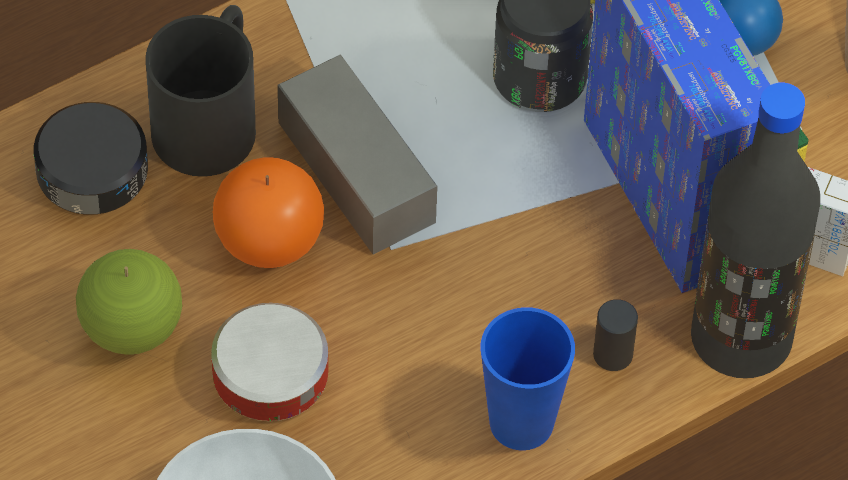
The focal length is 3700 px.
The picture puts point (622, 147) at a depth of 2.78 m.
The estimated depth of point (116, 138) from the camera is 2.79 m.
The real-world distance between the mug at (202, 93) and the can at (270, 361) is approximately 0.27 m.
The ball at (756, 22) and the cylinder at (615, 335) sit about 0.31 m from each other.
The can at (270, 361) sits 2.68 m from the camera.
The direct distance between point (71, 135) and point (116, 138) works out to 0.03 m.
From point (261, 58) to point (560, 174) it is 0.25 m.
